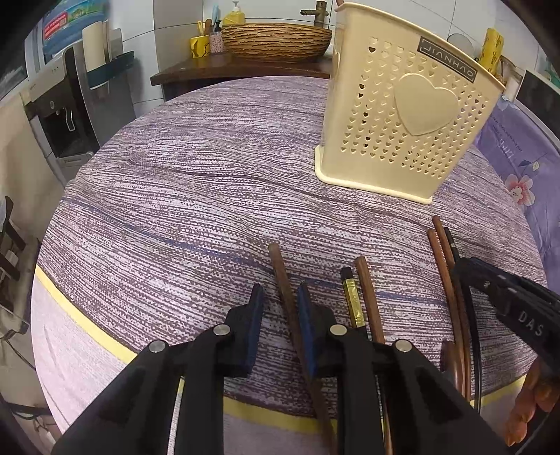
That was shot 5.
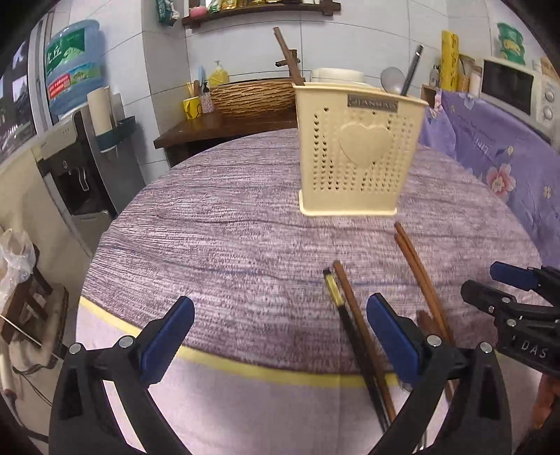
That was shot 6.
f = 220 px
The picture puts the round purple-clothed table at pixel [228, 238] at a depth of 24.2 centimetres.
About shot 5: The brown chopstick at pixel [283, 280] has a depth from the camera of 13.3 centimetres.
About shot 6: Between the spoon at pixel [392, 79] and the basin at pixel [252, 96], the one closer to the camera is the spoon.
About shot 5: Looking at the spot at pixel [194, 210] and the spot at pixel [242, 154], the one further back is the spot at pixel [242, 154].
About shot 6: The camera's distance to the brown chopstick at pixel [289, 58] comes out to 17.9 centimetres.
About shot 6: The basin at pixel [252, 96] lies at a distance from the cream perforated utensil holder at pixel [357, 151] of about 57.5 centimetres.
